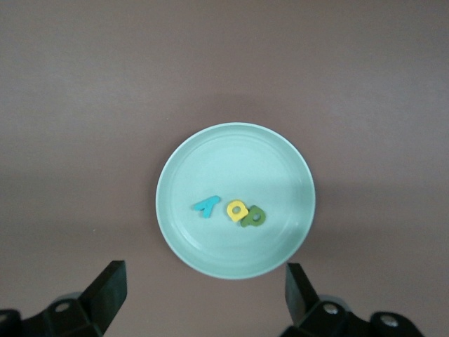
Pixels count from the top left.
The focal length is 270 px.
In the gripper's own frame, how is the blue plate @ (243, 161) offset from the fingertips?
3.5 cm to the right, then 4.8 cm up, then 19.4 cm forward

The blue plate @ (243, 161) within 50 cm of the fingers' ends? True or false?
True

